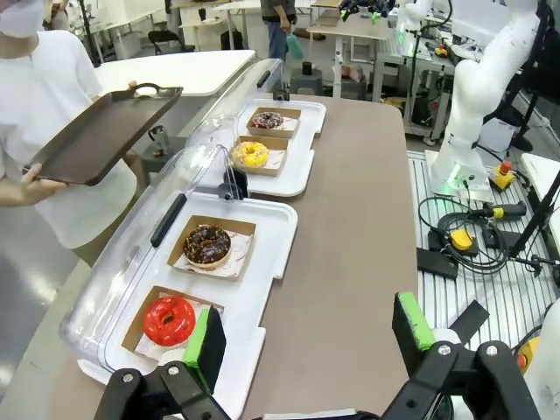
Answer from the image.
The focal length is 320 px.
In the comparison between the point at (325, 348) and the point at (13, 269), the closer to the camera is the point at (325, 348).
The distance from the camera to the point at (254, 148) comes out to eighty centimetres.
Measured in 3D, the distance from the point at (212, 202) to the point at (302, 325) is thirty-four centimetres.
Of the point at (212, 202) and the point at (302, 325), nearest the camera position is the point at (302, 325).
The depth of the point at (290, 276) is fifty-eight centimetres.
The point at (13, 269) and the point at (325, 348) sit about two hundred five centimetres from each other.
